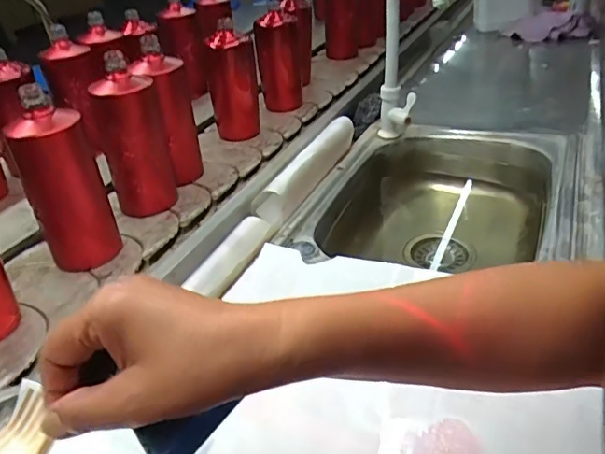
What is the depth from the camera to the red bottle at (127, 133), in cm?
71.5
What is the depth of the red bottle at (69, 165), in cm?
62.0
